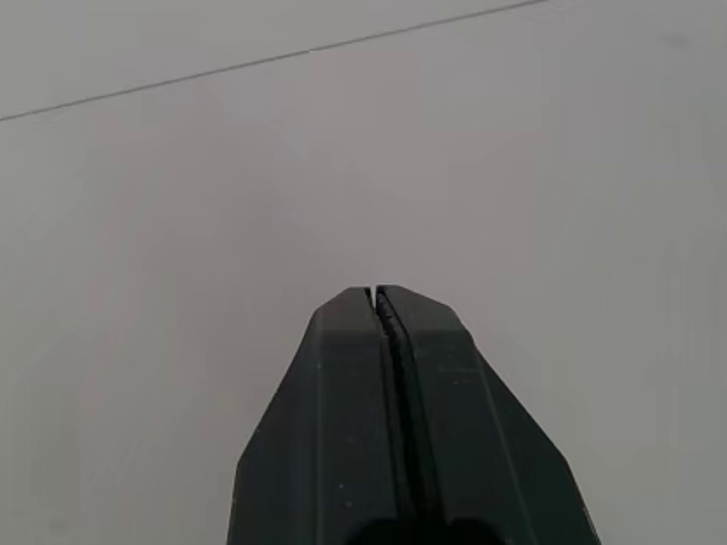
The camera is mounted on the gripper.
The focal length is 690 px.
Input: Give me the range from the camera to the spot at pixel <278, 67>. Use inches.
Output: 9.5 in
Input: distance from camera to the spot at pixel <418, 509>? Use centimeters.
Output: 6.1 cm
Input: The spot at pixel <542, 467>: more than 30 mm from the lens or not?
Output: yep
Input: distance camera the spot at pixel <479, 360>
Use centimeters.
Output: 7.3 cm
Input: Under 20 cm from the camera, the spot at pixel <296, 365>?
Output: yep
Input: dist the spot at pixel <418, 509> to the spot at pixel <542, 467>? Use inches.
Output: 0.5 in
